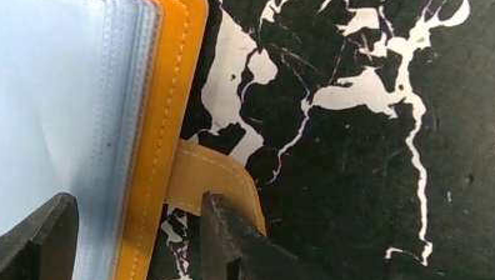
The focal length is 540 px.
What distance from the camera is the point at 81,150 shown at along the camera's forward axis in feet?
0.478

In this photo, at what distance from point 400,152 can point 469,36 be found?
0.098 ft

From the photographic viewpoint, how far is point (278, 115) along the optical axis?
0.460 feet

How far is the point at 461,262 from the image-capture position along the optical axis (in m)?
0.142

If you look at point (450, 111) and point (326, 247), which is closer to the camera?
point (450, 111)

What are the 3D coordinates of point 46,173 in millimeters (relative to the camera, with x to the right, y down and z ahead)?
(-59, 10, 152)

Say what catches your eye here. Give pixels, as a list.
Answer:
- pale blue-grey clear sleeves (33, 86)

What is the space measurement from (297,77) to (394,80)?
0.022 m

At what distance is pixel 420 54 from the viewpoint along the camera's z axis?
0.126m

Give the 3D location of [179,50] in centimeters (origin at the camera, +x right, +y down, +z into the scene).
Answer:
(-1.7, -2.2, 13.4)

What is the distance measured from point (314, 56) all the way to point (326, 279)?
60mm

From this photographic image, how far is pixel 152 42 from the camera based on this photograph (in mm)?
132

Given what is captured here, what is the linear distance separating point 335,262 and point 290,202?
0.020m

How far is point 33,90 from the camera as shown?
14.3 cm

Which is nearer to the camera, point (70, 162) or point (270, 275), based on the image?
point (270, 275)

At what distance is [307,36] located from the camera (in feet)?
0.430

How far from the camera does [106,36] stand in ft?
0.429

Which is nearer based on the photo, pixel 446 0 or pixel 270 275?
pixel 270 275
